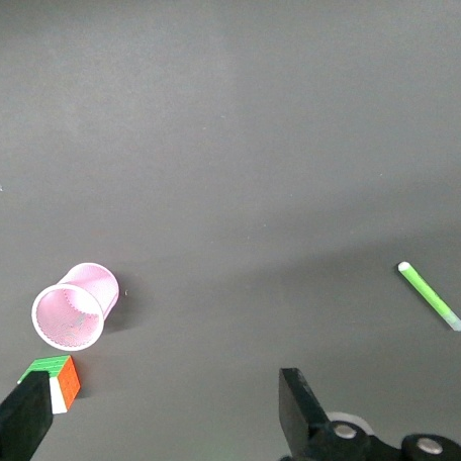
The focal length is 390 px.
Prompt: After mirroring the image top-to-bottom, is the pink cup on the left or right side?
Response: left

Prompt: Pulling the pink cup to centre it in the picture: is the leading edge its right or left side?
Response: right

